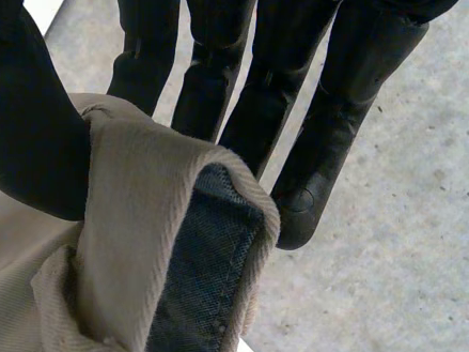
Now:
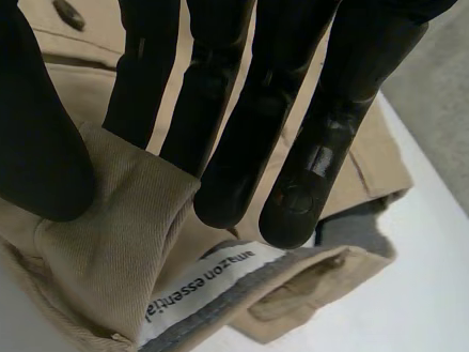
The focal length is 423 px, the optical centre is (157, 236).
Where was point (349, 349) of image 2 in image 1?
out of view
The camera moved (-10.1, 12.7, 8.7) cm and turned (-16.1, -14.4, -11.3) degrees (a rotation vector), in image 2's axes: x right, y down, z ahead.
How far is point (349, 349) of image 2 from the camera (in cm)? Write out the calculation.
Match in image 1: out of view, so can't triangulate
Depth ≈ 25.1 cm
